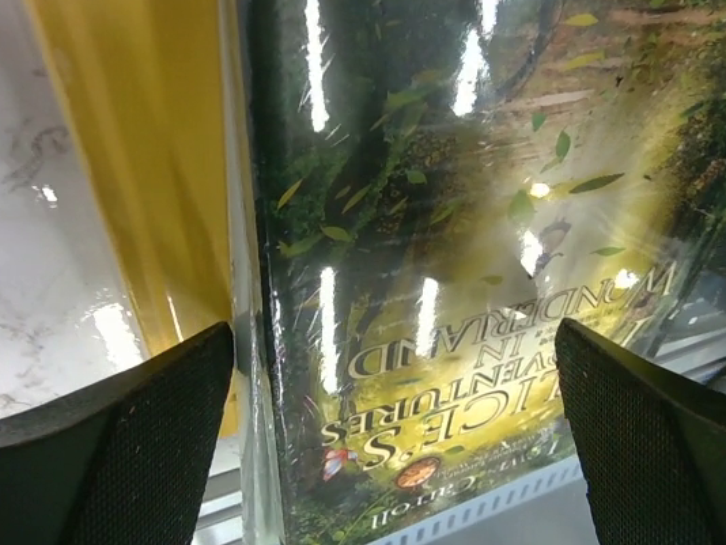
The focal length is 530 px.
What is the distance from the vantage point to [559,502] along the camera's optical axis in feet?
1.277

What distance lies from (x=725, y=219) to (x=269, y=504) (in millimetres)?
173

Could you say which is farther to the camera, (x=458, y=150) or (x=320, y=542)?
(x=320, y=542)

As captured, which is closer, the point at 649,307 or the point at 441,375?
the point at 441,375

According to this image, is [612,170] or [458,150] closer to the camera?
[458,150]

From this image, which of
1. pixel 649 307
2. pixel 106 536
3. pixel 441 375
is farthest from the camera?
pixel 649 307

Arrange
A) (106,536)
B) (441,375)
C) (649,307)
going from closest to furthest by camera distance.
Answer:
(106,536), (441,375), (649,307)

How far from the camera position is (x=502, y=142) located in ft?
0.348

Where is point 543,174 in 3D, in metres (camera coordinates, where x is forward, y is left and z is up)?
(0.116, -0.040, 0.022)

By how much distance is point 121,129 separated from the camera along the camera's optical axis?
0.126m

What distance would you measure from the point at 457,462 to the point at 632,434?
96mm

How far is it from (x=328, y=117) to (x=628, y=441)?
0.083 m

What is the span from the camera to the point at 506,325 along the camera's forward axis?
14.5cm

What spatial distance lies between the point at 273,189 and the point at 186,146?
5.0cm

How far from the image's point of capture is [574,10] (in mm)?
94

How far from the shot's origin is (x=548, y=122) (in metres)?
0.107

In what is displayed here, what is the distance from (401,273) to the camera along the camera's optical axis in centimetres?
11.8

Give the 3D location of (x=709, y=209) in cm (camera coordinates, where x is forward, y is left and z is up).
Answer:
(15.2, -10.4, 1.9)

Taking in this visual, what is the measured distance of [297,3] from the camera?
7.8cm

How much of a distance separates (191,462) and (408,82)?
0.095 m

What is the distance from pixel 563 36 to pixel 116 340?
148mm

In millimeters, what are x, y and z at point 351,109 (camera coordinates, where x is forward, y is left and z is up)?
(91, 2, 28)

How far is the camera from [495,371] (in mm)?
158
